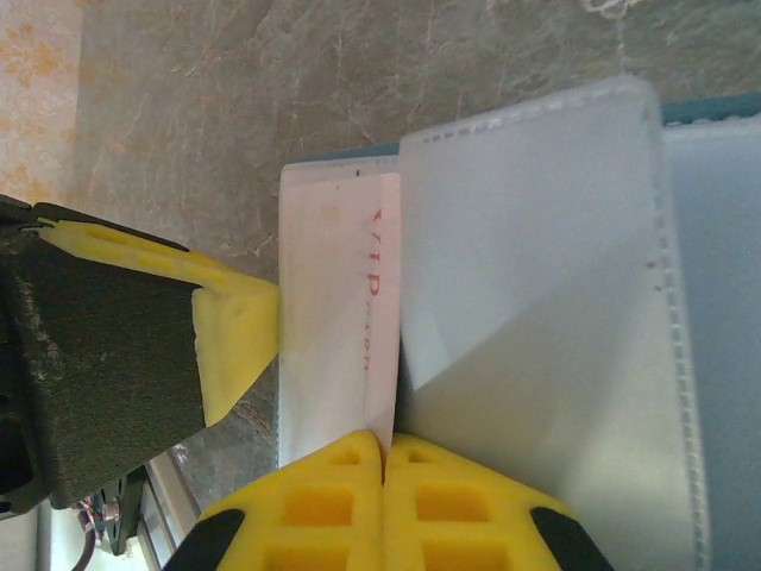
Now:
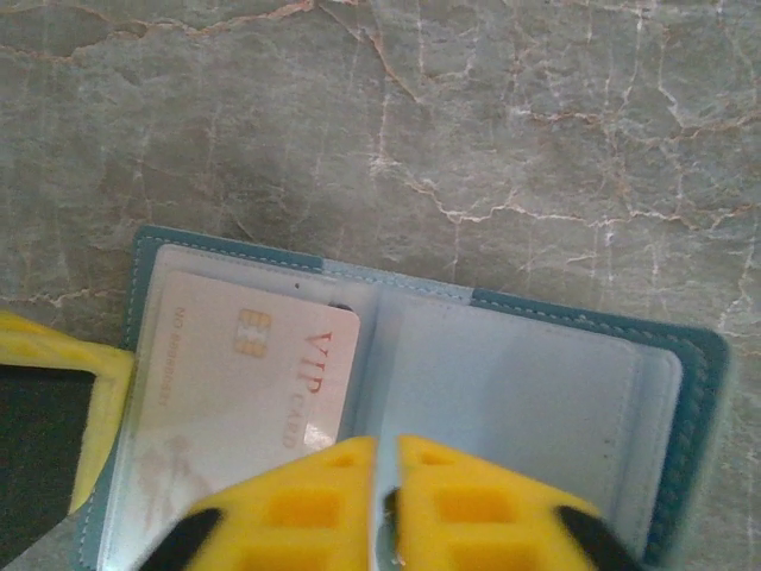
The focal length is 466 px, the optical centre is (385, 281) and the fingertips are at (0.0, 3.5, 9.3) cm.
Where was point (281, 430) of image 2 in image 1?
[359, 348]
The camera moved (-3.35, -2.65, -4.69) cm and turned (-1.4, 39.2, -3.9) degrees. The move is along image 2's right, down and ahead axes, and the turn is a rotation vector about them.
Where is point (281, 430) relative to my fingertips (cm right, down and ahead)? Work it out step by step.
Same point in image 1: (359, 348)
Lens distortion: small
Without the rotation = (359, 348) rotated by (1.4, -39.2, 3.9) degrees = (-46, 341)
Parallax in x = -46 − 281 = -327 px
Pixels from centre = -46 − 385 = -431 px
Depth = (focal length × move right − pixels from centre × move ahead) ÷ parallax = (466 × (-3.35) − (-431) × (-4.69)) ÷ (-327) = (-1561.1 − 2021.39) ÷ (-327) = -3582.49 ÷ (-327) = 11.0 cm
Right of the camera = (x − centre x) × depth ÷ focal length = (281 − 385) × 11.0 ÷ 466 = -2.5 cm
Down from the camera = (y − centre y) × depth ÷ focal length = (430 − 281) × 11.0 ÷ 466 = 3.5 cm
Offset = (right, down, depth) − fingertips = (-2.5, 3.5, 11.0) − (0.0, 3.5, 9.3) = (-2.5, 0.0, 1.7) cm
If I closed now, would that point be between the fingertips? maybe
